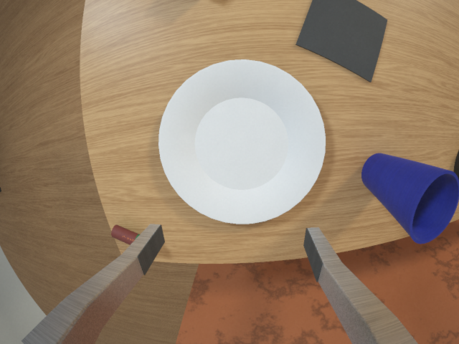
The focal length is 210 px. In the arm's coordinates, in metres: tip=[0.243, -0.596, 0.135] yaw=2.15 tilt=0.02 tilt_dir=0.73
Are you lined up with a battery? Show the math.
Battery: at (123, 234)
Where the gripper would land: (242, 168)
Offset right in the image ≈ -0.173 m
Offset up in the image ≈ -0.096 m
Image right, in the arm's axes = (cos(yaw), sin(yaw)) = (cos(2.15), sin(2.15)) = (-0.547, 0.837)
Image up, in the arm's axes = (-sin(yaw), cos(yaw)) = (-0.837, -0.547)
Move = offset right · image right + offset up · image up = -0.173 · (-0.547, 0.837) + (-0.096) · (-0.837, -0.547) = (0.175, -0.092) m
New position = tip + move = (0.243, -0.596) + (0.175, -0.092) = (0.418, -0.688) m
Distance to move = √(0.175² + (-0.092)²) = 0.198 m
Lined up (within 0.02 m)? 0.198 ≥ 0.02, so no
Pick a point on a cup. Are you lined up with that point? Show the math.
Cup: at (407, 190)
Where the gripper would land: (242, 168)
Offset right in the image ≈ 0.145 m
Offset up in the image ≈ 0.008 m (measured parallel to the ground, though from here the point appears below the landing spot)
Image right, in the arm's axes = (cos(yaw), sin(yaw)) = (cos(2.15), sin(2.15)) = (-0.547, 0.837)
Image up, in the arm's axes = (-sin(yaw), cos(yaw)) = (-0.837, -0.547)
Move = offset right · image right + offset up · image up = 0.145 · (-0.547, 0.837) + 0.008 · (-0.837, -0.547) = (-0.086, 0.117) m
New position = tip + move = (0.243, -0.596) + (-0.086, 0.117) = (0.157, -0.479) m
Distance to move = √((-0.086)² + 0.117²) = 0.145 m
Lined up (within 0.02 m)? 0.145 ≥ 0.02, so no
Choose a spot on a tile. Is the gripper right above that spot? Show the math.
Tile: at (344, 34)
Where the gripper would land: (242, 168)
Offset right in the image ≈ 0.118 m
Offset up in the image ≈ 0.163 m
Image right, in the arm's axes = (cos(yaw), sin(yaw)) = (cos(2.15), sin(2.15)) = (-0.547, 0.837)
Image up, in the arm's axes = (-sin(yaw), cos(yaw)) = (-0.837, -0.547)
Move = offset right · image right + offset up · image up = 0.118 · (-0.547, 0.837) + 0.163 · (-0.837, -0.547) = (-0.201, 0.010) m
New position = tip + move = (0.243, -0.596) + (-0.201, 0.010) = (0.042, -0.586) m
Distance to move = √((-0.201)² + 0.010²) = 0.201 m
Lined up (within 0.02 m)? 0.201 ≥ 0.02, so no
